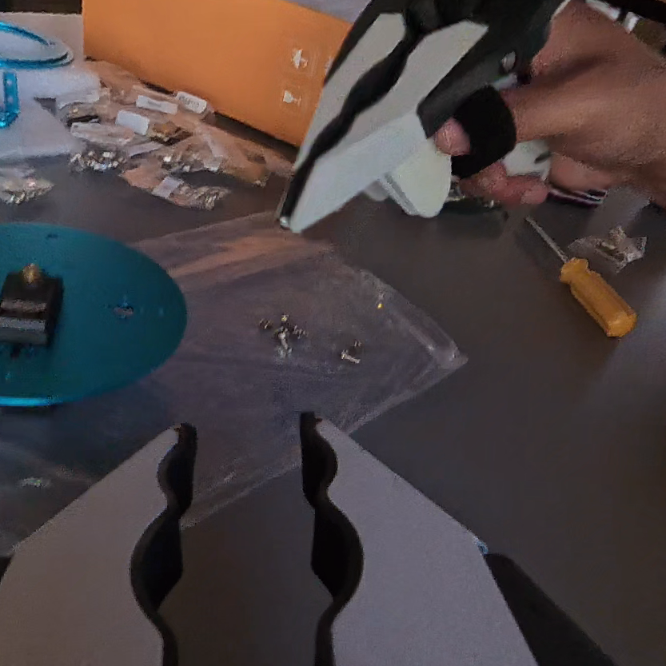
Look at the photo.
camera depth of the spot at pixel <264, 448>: 257 mm
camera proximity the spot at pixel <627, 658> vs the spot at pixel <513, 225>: the spot at pixel <627, 658>
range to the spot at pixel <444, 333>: 364 mm
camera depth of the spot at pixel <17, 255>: 272 mm
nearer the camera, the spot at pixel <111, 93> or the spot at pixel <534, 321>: the spot at pixel <534, 321>
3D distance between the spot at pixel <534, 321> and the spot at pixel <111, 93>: 354 mm
